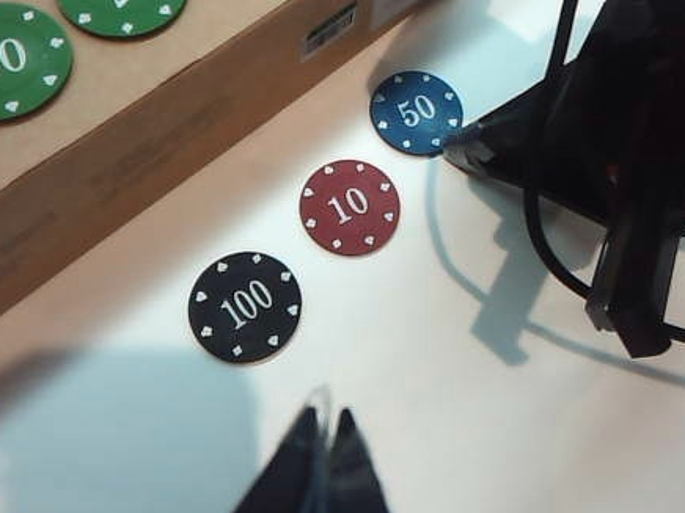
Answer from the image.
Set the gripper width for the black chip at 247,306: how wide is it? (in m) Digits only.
0.038

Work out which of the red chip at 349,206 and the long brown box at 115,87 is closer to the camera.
long brown box

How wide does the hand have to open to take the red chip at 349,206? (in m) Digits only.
0.038

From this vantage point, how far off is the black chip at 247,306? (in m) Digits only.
0.248

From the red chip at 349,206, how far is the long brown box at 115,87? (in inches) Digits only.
3.9

